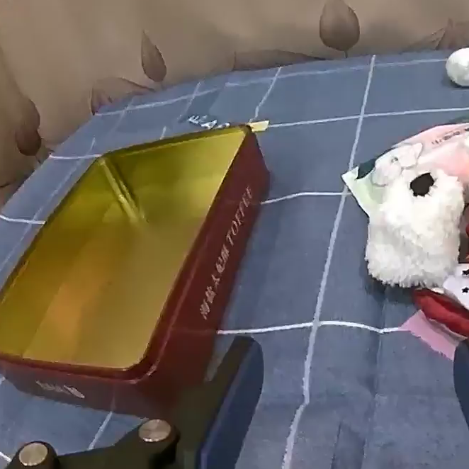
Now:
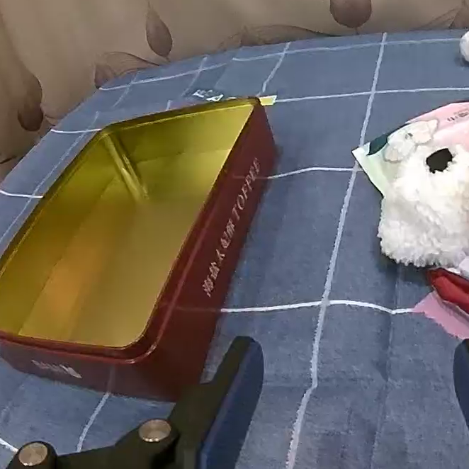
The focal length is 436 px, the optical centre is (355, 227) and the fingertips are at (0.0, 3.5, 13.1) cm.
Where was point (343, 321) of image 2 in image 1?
[333, 341]
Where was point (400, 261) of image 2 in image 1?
[387, 283]
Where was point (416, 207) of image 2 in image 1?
[400, 231]
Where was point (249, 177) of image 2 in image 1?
[242, 203]
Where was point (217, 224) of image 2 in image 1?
[212, 249]
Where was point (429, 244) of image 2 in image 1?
[413, 265]
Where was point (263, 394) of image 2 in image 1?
[259, 406]
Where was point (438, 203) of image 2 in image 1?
[420, 227]
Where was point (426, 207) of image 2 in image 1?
[409, 231]
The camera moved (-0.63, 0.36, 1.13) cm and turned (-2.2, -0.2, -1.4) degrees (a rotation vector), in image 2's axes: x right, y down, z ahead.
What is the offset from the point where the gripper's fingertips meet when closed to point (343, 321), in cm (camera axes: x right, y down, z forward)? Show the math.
Same point in image 1: (333, 341)
Lens distortion: small
Without the rotation = (333, 341) rotated by (2.2, 0.2, 1.4) degrees = (332, 323)
Disparity in x = 332 - 343 = -11 px
Pixels from centre = 332 - 355 = -23 px
Depth = (focal length · move right - pixels from centre · move ahead) / disparity = (436 · (-0.63) - (-23) · 1.13) / (-11) = (-274.68 - (-25.99)) / (-11) = -248.69 / (-11) = 22.6 cm
Right of the camera = (x - centre x) · depth / focal length = (343 - 355) · 22.6 / 436 = -0.6 cm
Down from the camera = (y - centre y) · depth / focal length = (321 - 227) · 22.6 / 436 = 4.9 cm
Offset = (right, down, depth) - fingertips = (-0.6, 4.9, 22.6) - (0.0, 3.5, 13.1) = (-0.6, 1.4, 9.5) cm
Between the fingers? no
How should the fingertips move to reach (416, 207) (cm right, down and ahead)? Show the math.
Same point in image 1: (400, 231)
Lens distortion: too large to triangulate
Depth by eye ≈ 21.4 cm
Right of the camera = (x - centre x) · depth / focal length = (416 - 355) · 21.4 / 436 = 3.0 cm
Down from the camera = (y - centre y) · depth / focal length = (207 - 227) · 21.4 / 436 = -1.0 cm
Offset = (right, down, depth) - fingertips = (3.0, -1.0, 21.4) - (0.0, 3.5, 13.1) = (3.0, -4.5, 8.3) cm
Between the fingers? no
